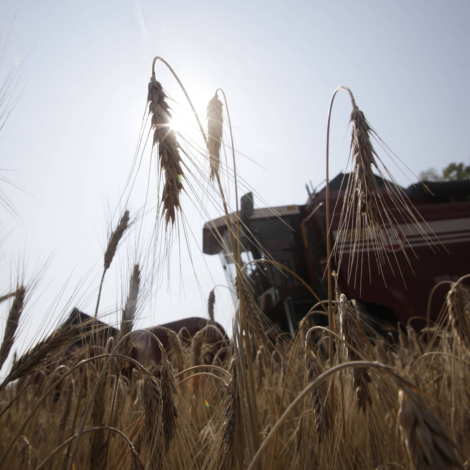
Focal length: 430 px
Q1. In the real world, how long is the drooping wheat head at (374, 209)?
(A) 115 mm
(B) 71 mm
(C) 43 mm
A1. A

